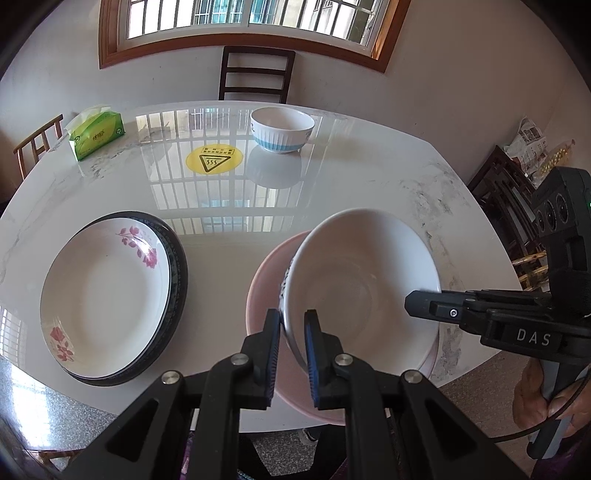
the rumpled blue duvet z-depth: No rumpled blue duvet in view
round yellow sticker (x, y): <214, 160>
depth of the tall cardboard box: Not in the image
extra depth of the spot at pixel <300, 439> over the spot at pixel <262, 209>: 356 mm
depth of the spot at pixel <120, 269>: 192 mm
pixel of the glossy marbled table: <369, 177>
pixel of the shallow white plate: <103, 295>
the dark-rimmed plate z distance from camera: 179 mm
